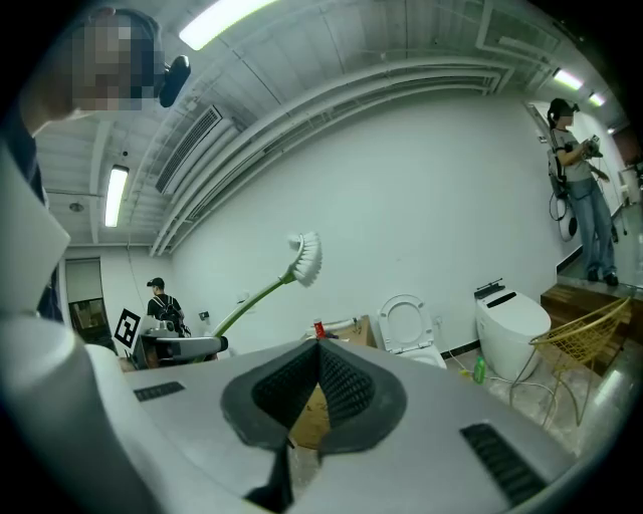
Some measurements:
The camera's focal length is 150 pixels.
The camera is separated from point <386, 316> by 0.97 m.
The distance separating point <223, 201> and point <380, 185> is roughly 1.88 m.
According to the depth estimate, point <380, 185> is 1.16 m from the camera.
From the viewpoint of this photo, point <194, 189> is 1.31 m away.
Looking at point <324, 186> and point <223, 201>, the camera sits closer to point <324, 186>.
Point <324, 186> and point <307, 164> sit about 0.32 m from each other.
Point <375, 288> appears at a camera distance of 1.21 m.
